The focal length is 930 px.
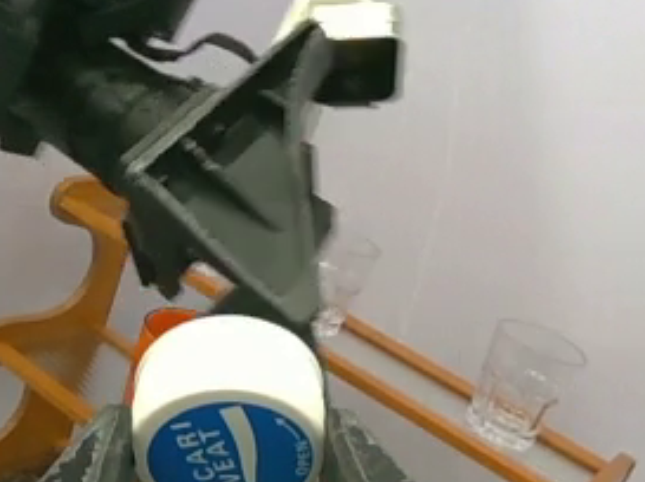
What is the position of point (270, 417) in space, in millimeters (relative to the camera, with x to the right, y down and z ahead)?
(-7, 24, 126)

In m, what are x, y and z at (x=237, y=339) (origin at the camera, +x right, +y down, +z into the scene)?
(-0.012, 0.014, 0.131)

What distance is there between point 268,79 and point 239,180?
0.043 meters

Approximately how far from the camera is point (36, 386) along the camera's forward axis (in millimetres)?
736

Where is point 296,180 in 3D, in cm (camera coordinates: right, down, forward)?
(-1.0, -2.1, 33.7)

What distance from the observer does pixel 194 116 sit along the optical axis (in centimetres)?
33.9

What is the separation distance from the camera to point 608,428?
75.7 cm

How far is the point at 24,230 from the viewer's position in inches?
34.64

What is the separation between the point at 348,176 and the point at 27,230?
333 mm

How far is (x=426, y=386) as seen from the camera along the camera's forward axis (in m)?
0.691

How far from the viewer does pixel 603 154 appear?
0.780 m

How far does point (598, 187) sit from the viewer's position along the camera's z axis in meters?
0.779

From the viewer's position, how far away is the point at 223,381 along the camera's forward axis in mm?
124

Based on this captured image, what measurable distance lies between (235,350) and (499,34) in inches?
30.50

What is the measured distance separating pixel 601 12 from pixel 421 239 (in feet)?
0.837

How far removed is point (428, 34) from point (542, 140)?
17.1 centimetres

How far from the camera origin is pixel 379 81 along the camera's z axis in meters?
0.418

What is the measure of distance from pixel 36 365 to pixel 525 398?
0.448 meters
